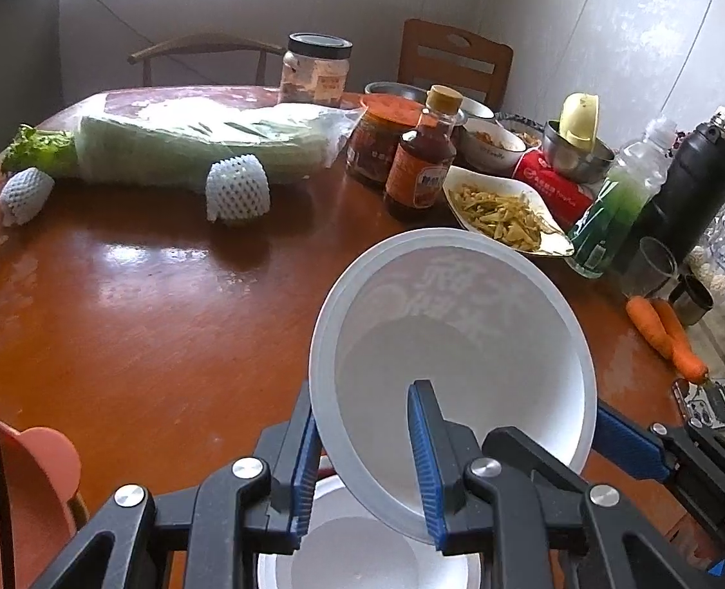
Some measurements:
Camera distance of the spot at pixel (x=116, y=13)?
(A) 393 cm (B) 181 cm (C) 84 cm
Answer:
(C) 84 cm
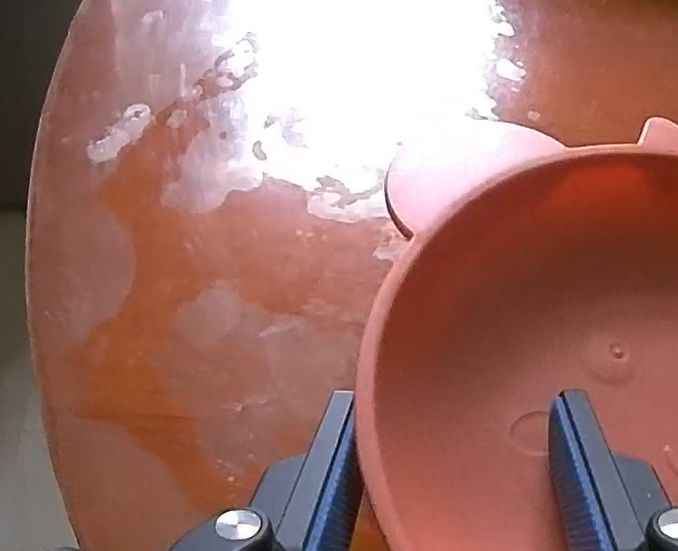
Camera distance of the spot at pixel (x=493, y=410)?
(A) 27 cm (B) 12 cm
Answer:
(B) 12 cm
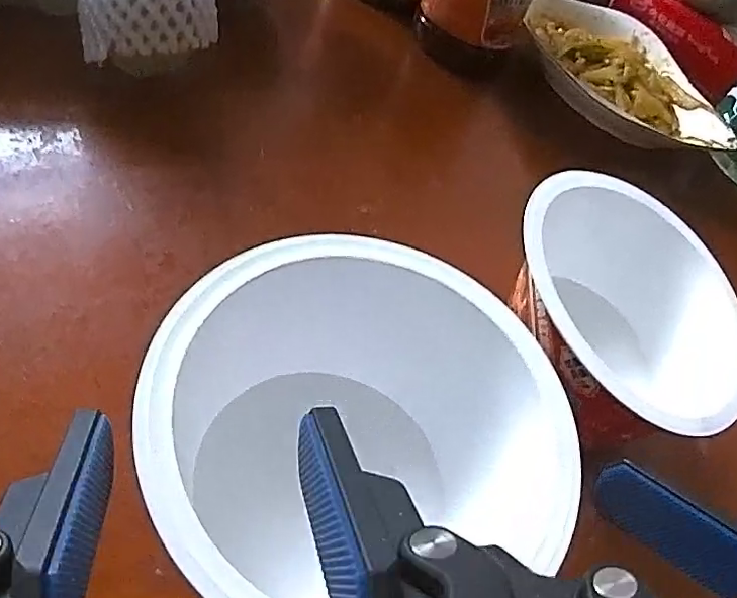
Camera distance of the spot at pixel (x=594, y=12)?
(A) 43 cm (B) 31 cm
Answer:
(A) 43 cm
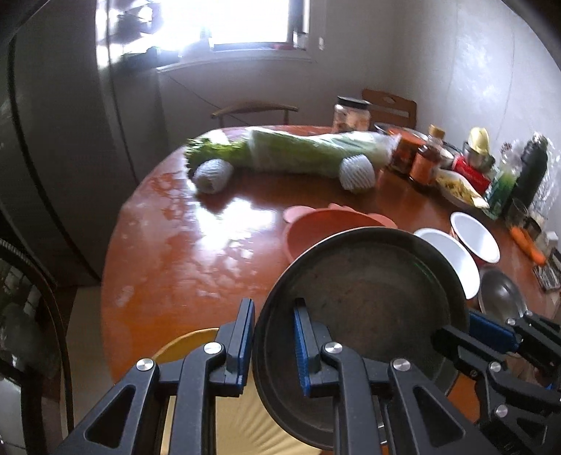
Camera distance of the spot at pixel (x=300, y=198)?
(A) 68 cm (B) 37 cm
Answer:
(B) 37 cm
